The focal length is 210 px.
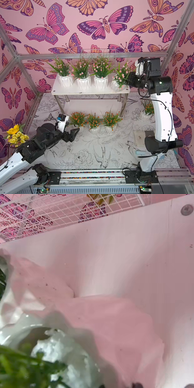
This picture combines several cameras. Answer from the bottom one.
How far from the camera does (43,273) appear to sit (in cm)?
21.6

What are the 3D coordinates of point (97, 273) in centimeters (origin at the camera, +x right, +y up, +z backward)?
(0.2, 1.9, -24.0)

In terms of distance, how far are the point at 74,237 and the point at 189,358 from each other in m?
0.20

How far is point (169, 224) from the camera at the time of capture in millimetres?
211

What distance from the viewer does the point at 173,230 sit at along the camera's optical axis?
206 mm

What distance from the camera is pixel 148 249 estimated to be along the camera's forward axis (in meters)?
0.21

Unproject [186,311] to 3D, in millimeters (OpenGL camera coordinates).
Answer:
(76, -16, -172)

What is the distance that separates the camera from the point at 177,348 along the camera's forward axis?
0.545 feet

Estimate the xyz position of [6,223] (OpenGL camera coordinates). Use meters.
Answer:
(-0.255, 0.182, -0.624)

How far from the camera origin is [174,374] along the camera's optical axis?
161mm

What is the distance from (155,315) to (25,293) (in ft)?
0.37

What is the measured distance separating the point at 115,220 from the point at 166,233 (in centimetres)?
7.3

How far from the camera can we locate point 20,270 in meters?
0.19

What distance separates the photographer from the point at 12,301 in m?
0.18

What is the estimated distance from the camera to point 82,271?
0.25 metres
